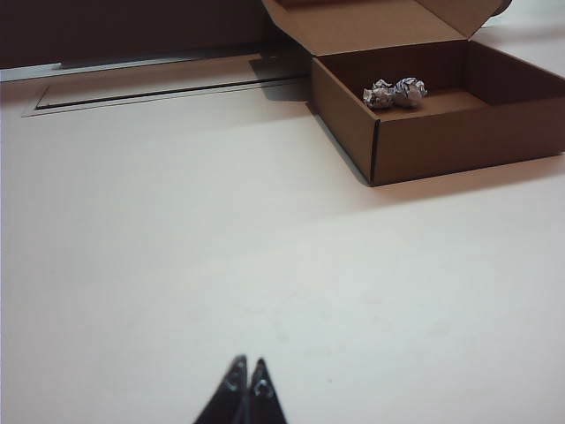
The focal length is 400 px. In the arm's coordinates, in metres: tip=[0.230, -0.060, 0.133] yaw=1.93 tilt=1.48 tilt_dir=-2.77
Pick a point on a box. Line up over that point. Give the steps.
Box: pixel (491, 110)
Spot straight below the gripper: below the picture
Gap right in the picture ≈ 0.173 m
Gap up in the picture ≈ 0.275 m
Picture right, in the arm's axes = (cos(yaw), sin(yaw)) = (cos(1.93), sin(1.93)) = (-0.352, 0.936)
Picture up, in the arm's axes = (-sin(yaw), cos(yaw)) = (-0.936, -0.352)
Move = gap right × picture right + gap up × picture up = 0.173 × (-0.352, 0.936) + 0.275 × (-0.936, -0.352) = (-0.318, 0.065) m
Goal = tip + move = (0.230, -0.060) + (-0.318, 0.065) = (-0.088, 0.005) m
Length of the move = √((-0.318)² + 0.065²) = 0.325 m
Lined up before moving (within 0.02 m)? 0.325 ≥ 0.02, so no
